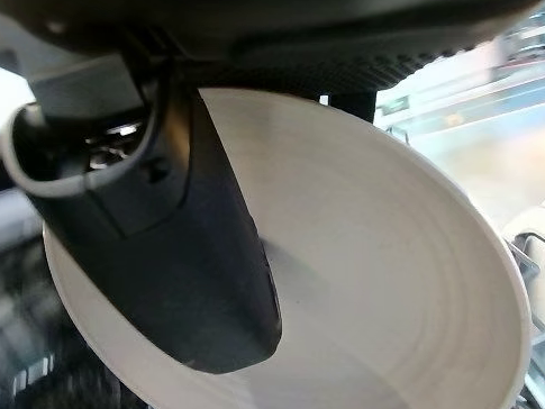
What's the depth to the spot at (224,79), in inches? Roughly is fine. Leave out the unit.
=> 3
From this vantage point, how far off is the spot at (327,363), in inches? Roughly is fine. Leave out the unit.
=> 6
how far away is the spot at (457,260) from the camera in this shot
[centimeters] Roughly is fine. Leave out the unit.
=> 11
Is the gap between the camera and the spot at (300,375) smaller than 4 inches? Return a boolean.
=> False
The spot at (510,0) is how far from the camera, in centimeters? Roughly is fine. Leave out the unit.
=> 5
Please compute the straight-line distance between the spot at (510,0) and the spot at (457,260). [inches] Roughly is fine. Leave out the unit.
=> 3
